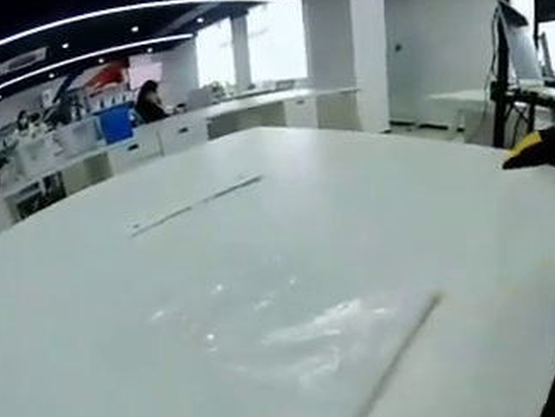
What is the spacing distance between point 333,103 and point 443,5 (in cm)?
221.0

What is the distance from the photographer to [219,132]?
3.23 meters

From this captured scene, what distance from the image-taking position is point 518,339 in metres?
0.22

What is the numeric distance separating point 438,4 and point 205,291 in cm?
532.2

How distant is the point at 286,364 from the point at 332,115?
4.29 meters

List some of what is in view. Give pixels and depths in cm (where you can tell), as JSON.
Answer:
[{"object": "clear plastic zip bag", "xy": [294, 328]}, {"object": "white table", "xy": [67, 352], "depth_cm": 31.5}]

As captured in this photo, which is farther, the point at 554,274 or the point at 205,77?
the point at 205,77

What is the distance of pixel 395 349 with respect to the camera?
246 mm

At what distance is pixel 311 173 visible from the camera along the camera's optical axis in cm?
72.3

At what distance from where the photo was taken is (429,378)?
0.694ft

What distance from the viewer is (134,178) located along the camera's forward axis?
1017mm

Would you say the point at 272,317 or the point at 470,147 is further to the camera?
the point at 470,147

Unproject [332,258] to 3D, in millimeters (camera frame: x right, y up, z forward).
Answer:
(60, -55, 391)

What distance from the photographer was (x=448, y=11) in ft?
13.45

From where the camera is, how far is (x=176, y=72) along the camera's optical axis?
6429 mm

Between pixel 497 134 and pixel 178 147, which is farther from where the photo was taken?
pixel 178 147

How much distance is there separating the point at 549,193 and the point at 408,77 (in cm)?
495.2

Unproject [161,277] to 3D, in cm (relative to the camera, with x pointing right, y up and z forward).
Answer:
(-14.5, -7.8, 42.4)
